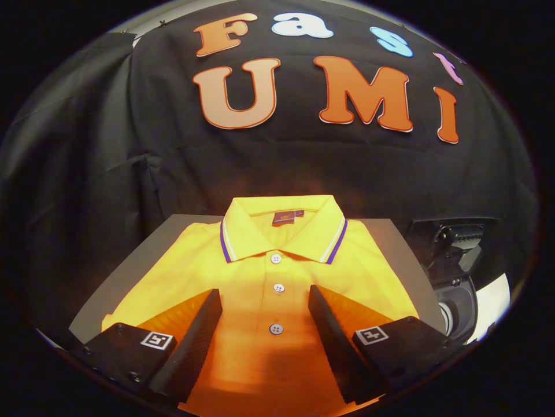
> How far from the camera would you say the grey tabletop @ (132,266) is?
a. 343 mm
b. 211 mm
b
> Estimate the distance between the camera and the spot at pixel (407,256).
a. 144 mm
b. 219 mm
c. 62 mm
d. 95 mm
b
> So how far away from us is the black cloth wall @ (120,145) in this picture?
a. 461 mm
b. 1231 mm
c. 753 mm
a
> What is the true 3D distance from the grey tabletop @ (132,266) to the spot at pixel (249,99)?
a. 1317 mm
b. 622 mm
b
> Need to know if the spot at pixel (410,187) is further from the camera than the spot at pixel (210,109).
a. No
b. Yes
b
